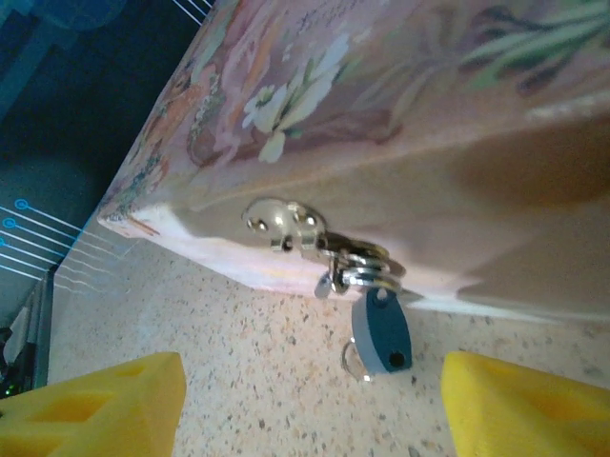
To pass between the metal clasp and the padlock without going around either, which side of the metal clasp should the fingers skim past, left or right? right
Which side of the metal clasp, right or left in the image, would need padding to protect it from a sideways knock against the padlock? right
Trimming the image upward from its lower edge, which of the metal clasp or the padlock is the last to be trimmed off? the metal clasp
